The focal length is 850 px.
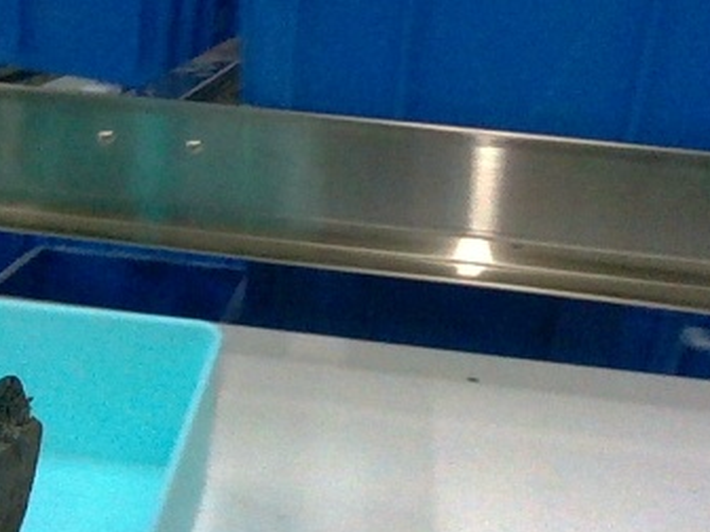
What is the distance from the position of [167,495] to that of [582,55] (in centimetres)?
33.7

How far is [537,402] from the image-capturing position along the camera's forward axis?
0.569m

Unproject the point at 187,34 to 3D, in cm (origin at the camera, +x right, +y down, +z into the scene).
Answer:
(-13.5, -18.7, 66.6)

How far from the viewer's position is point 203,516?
0.459 meters

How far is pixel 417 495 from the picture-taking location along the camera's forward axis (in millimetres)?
491

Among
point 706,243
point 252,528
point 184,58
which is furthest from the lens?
point 184,58

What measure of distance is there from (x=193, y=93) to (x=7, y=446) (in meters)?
0.514

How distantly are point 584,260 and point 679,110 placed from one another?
0.106 metres

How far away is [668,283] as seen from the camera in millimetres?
535

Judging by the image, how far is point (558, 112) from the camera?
0.516 metres

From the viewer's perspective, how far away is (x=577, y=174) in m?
0.507

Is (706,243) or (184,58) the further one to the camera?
(184,58)

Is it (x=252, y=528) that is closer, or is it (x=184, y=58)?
(x=252, y=528)

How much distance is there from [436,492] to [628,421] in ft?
0.491

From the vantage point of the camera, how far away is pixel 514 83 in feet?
1.668

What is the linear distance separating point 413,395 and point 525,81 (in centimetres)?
21.3

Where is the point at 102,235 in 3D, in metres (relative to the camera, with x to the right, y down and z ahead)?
(-0.162, -0.020, 0.536)

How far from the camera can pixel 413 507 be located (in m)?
0.483

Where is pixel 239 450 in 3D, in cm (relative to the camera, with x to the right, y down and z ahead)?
(-6.9, 10.9, 50.6)

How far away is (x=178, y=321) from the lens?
0.438 m

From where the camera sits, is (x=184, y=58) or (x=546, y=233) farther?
(x=184, y=58)

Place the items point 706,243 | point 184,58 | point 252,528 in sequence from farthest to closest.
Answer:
point 184,58 → point 706,243 → point 252,528

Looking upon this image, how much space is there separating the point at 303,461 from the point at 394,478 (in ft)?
0.176
